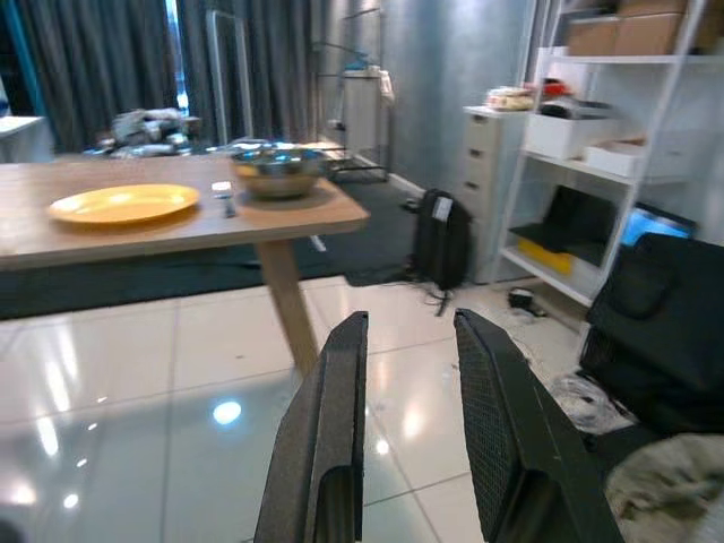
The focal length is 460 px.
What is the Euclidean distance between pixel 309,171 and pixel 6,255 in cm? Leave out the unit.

42.7

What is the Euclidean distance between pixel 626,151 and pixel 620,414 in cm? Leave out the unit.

76.3

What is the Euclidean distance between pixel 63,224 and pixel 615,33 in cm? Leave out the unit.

149.4

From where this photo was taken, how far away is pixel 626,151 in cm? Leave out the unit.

135.5

